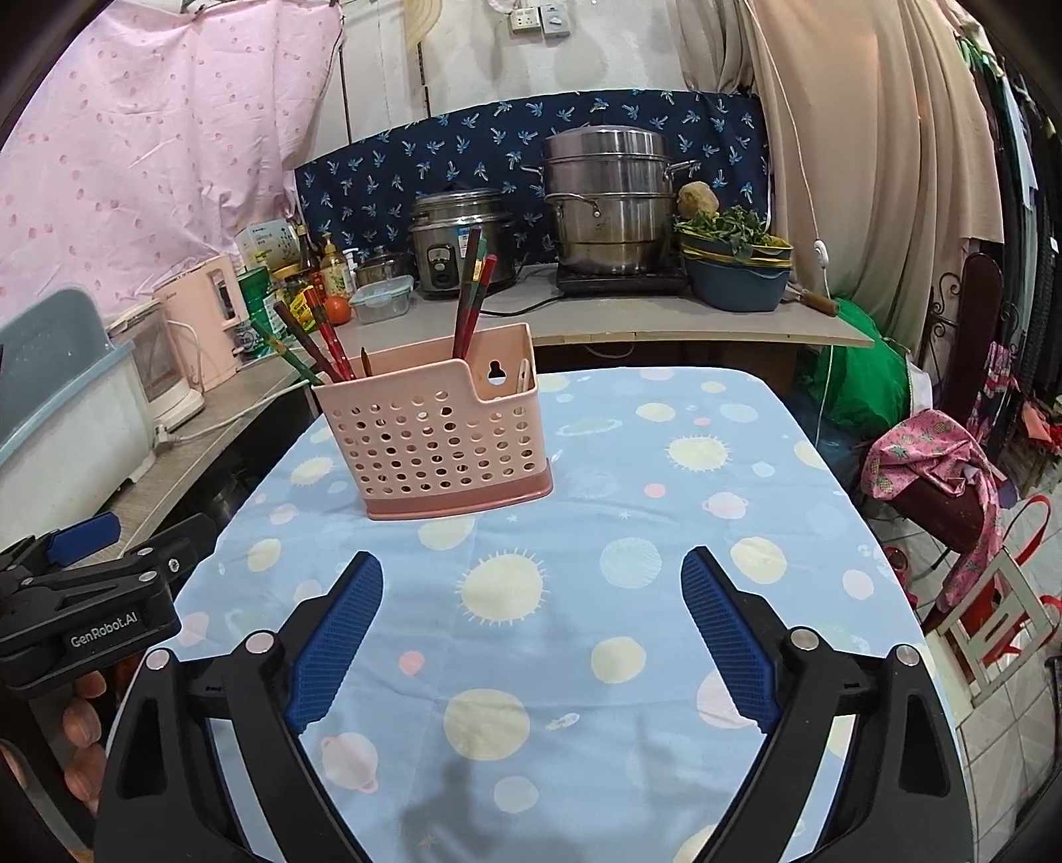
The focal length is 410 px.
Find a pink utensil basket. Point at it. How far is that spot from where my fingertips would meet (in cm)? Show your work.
Where the fingertips would meet: pixel (537, 559), depth ≈ 12.9 cm
Pink utensil basket: pixel (437, 435), depth ≈ 32.8 cm
Forward = object depth − fingertip depth = 32.8 − 12.9 = 19.9 cm
Right of the fingertips ≈ -8.0 cm
Down from the fingertips ≈ -4.5 cm
Straight-line distance = √(forward² + right² + down²) = √(19.9² + (-8.0)² + (-4.5)²) = 21.9 cm
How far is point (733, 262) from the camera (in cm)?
61.6
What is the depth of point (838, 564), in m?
0.252
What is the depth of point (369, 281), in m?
1.029
